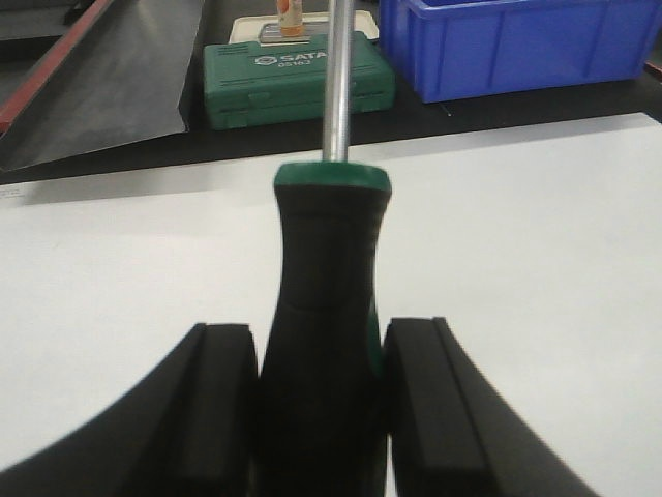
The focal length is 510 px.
### Quick one: depth of the white table at pixel (538, 238) in centimeters? Number only.
69.2

### distance from camera to the point at (265, 428) in centimeters? Number only.
10.2

### Determine whether the point at (395, 49) is positioned farther from the camera than the point at (31, 352). (yes/no)
Yes

### Quick one: depth of the point at (38, 224) in centimeters? Number only.
78.3

